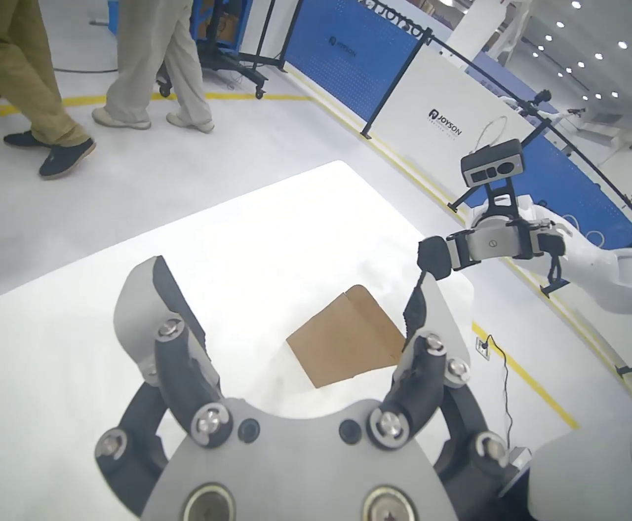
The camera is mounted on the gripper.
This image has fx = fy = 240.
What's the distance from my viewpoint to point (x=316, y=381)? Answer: Around 0.319 metres.
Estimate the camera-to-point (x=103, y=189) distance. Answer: Around 1.041 metres.
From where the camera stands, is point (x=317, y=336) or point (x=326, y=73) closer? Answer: Point (x=317, y=336).
